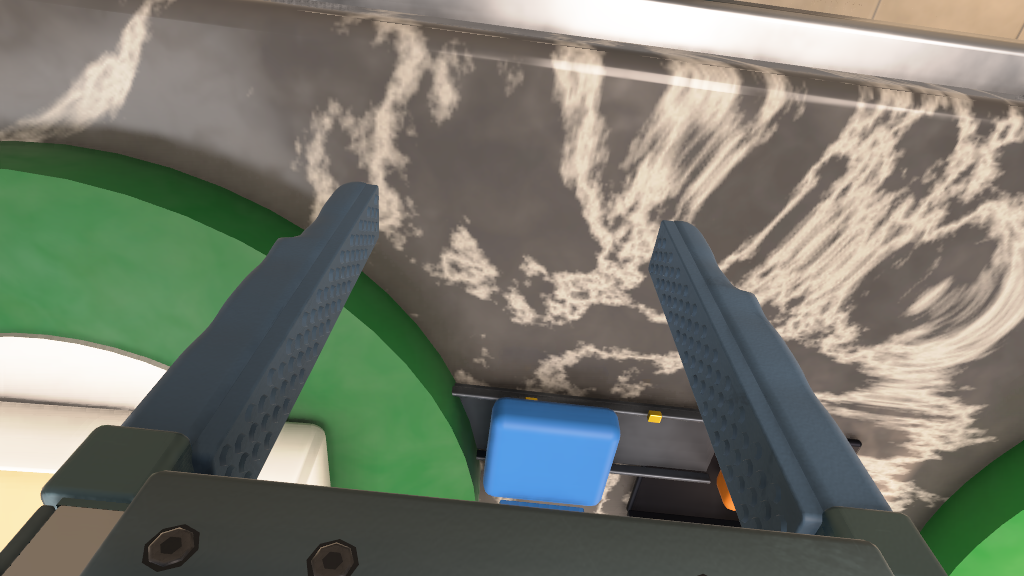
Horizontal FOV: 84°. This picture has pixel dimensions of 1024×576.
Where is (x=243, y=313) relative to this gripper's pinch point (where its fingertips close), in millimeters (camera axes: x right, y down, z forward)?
(-50, 22, -65)

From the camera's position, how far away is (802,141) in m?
0.360

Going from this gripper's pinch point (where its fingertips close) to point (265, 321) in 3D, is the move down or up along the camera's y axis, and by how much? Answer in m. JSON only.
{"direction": "down", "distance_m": 0.024}

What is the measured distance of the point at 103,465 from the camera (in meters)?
0.069

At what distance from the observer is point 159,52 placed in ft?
1.122

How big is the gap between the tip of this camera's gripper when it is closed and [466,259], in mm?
245

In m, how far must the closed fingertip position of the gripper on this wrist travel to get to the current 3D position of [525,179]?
0.218

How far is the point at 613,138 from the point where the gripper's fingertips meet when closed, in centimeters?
21.9

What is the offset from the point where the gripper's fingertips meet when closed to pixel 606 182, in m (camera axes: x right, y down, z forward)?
(0.061, -0.052, 0.210)

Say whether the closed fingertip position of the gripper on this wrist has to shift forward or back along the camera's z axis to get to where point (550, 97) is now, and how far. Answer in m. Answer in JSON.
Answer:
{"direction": "forward", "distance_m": 0.183}

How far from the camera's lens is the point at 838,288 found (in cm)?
41.5

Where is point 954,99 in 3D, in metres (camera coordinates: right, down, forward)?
(0.273, -0.116, 0.351)

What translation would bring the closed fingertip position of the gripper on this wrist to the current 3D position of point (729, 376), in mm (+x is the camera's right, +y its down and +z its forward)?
(39, 34, -59)

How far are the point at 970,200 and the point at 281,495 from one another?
1.522ft

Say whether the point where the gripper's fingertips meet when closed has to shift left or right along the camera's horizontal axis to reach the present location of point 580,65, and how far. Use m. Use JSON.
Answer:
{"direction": "right", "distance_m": 0.039}

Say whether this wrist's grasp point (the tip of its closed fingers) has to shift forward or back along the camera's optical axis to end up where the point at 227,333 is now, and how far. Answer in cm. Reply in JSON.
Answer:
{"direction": "back", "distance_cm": 7.0}

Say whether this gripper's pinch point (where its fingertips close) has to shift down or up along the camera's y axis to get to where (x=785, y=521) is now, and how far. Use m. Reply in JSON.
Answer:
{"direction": "down", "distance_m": 0.052}

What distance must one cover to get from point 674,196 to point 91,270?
37.4cm

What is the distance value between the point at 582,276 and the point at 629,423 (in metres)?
0.146

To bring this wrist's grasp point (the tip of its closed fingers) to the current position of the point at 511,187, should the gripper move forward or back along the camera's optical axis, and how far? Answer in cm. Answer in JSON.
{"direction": "forward", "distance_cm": 21.4}
